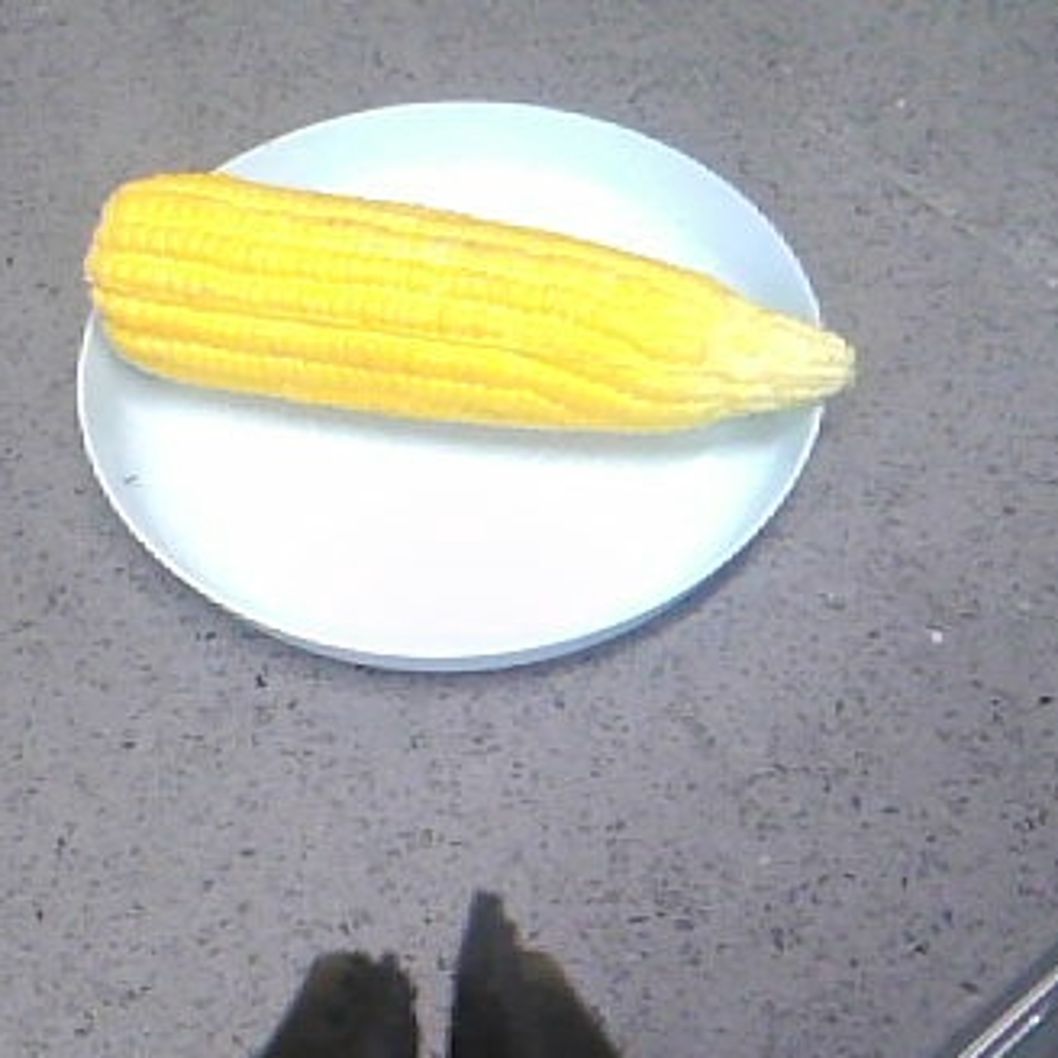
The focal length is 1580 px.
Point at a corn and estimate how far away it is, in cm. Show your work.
Location: (230, 282)
Endpoints: (87, 260), (845, 382)
Apparent size = √((845 − 87)² + (382 − 260)²) = 768 px
True size ≈ 18.0 cm
Depth = focal length × true size ÷ apparent size = 1580 × 18.0 ÷ 768 = 37.0 cm
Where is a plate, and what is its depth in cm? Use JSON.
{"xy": [411, 546], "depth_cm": 37.7}
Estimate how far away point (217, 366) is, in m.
0.38
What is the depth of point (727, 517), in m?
0.37
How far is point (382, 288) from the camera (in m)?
0.36
